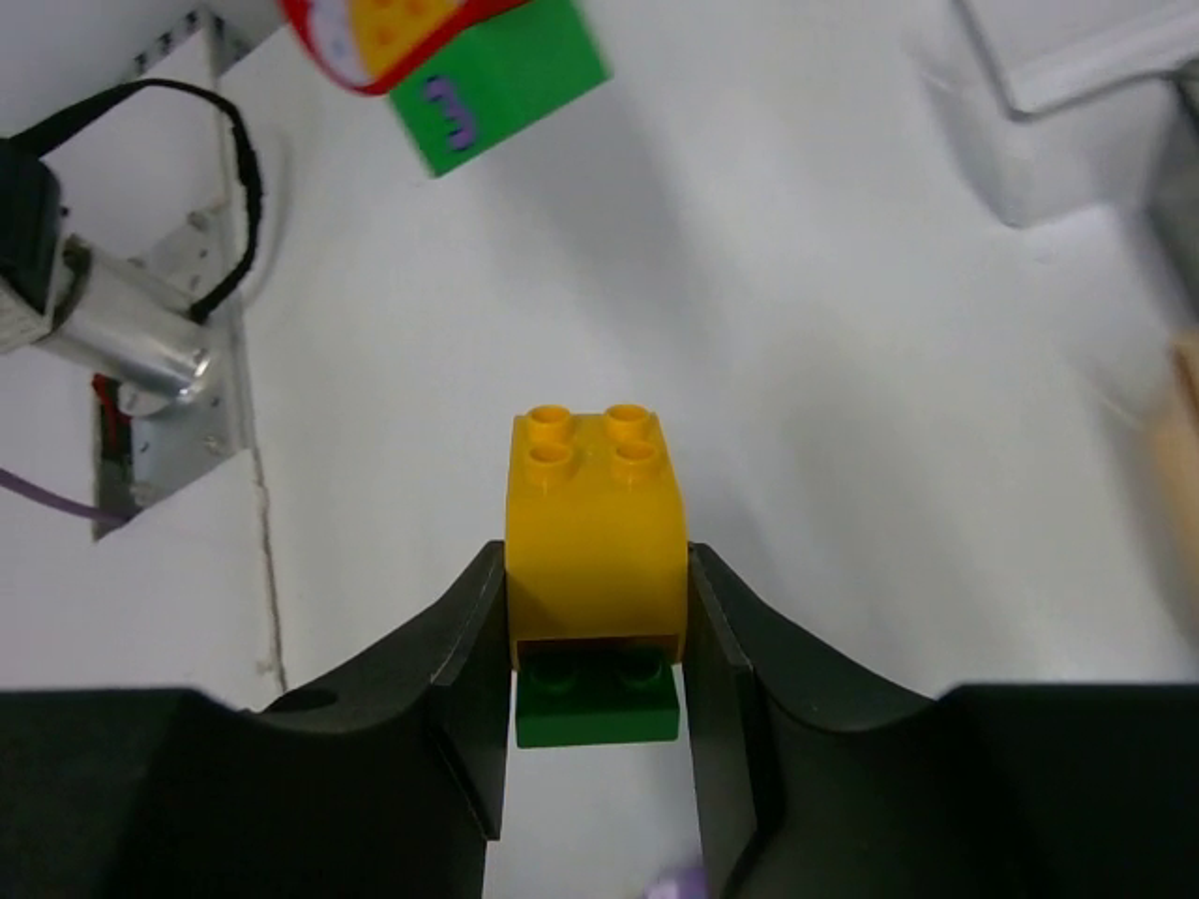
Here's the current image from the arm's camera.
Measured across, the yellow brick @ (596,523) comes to 3 centimeters.
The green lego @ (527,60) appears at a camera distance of 14 centimeters.
